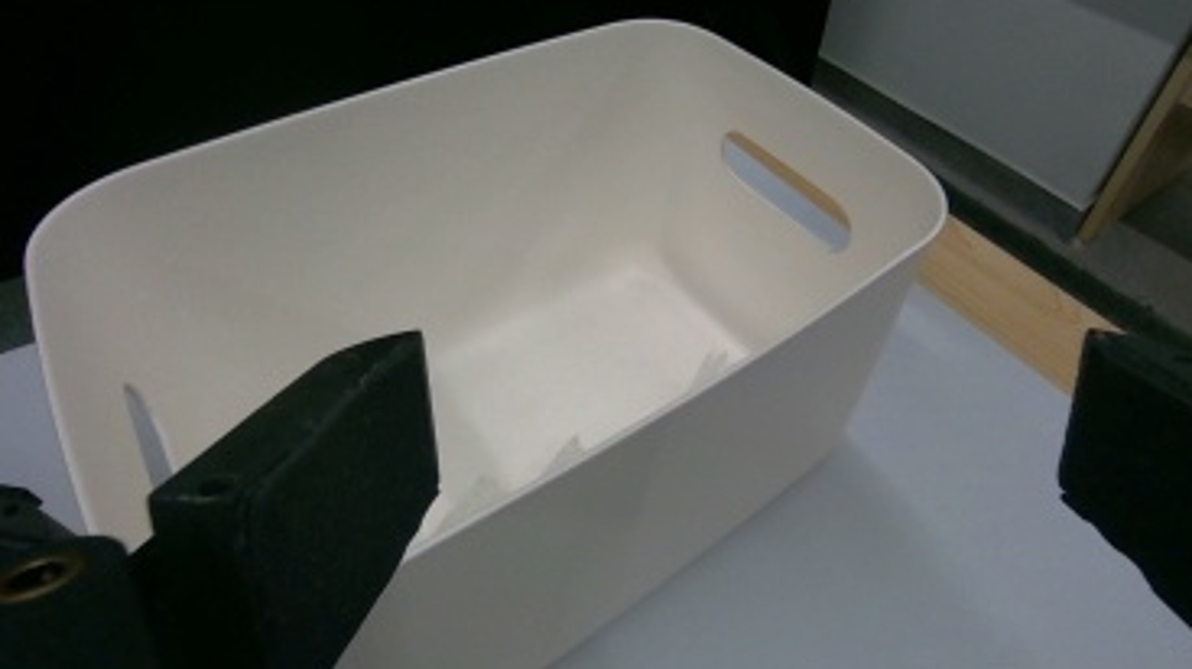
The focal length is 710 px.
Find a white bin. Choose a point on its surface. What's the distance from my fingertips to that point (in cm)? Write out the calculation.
Where the fingertips would meet: at (743, 355), depth ≈ 11.2 cm
White bin: at (514, 206), depth ≈ 34.4 cm
Ahead = object depth - fingertip depth = 34.4 - 11.2 = 23.2 cm
Right of the fingertips ≈ -9.3 cm
Down from the fingertips ≈ -5.9 cm
Distance = √(ahead² + right² + down²) = √(23.2² + (-9.3)² + (-5.9)²) = 25.7 cm
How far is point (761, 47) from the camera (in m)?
1.44
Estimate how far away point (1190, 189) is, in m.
1.55
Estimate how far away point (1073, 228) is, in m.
1.41
